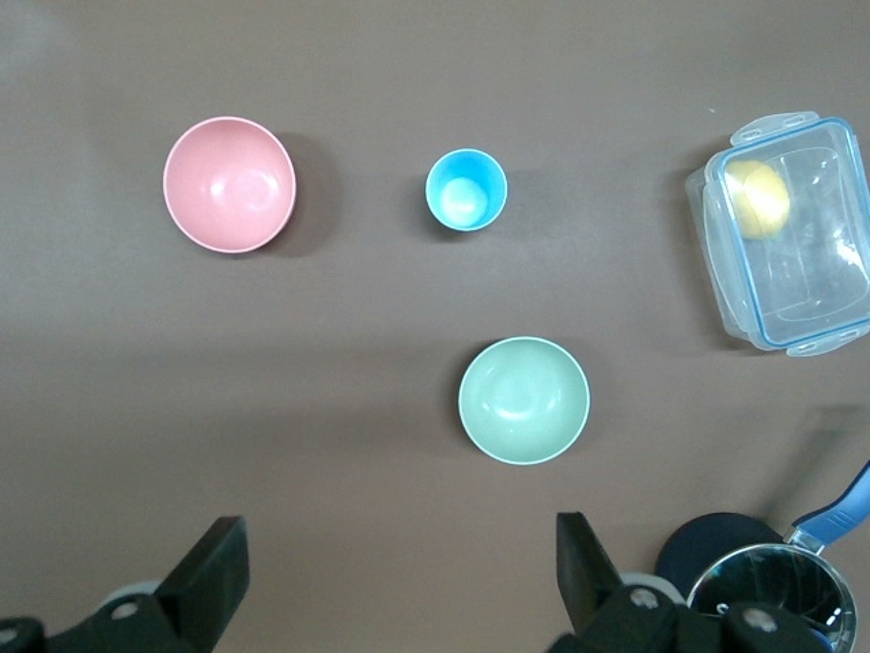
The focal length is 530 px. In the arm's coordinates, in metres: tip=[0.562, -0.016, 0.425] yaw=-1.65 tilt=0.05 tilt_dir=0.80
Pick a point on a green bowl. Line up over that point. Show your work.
Green bowl: at (524, 391)
Going straight down, the gripper lands at: (441, 350)
Offset right in the image ~ 0.093 m
Offset up in the image ~ -0.046 m
Image right, in the arm's axes = (cos(yaw), sin(yaw)) = (cos(-1.65), sin(-1.65)) = (-0.079, -0.997)
Image up, in the arm's axes = (-sin(yaw), cos(yaw)) = (0.997, -0.079)
Move = offset right * image right + offset up * image up = 0.093 * (-0.079, -0.997) + (-0.046) * (0.997, -0.079) = (-0.053, -0.089) m
Goal = tip + move = (0.562, -0.016) + (-0.053, -0.089) = (0.509, -0.105) m
Distance to move = sqrt((-0.053)**2 + (-0.089)**2) = 0.104 m
Already lined up (within 0.02 m)? 0.104 >= 0.02, so no
